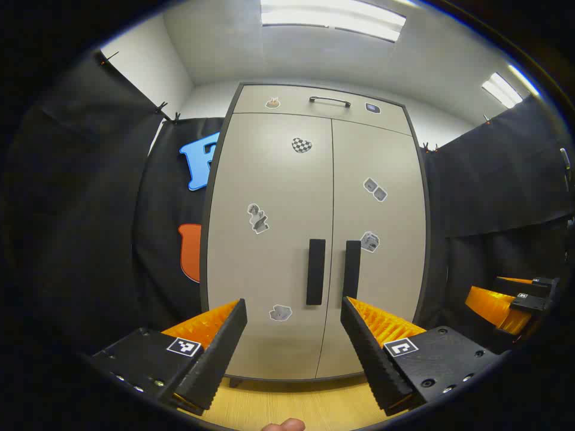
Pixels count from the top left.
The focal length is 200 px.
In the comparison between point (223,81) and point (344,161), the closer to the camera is point (344,161).
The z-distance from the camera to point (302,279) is 35.5 centimetres.
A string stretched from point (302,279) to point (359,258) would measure 12.0 centimetres.
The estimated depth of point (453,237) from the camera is 85.6 centimetres.
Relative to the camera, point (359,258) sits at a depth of 33.7 centimetres.
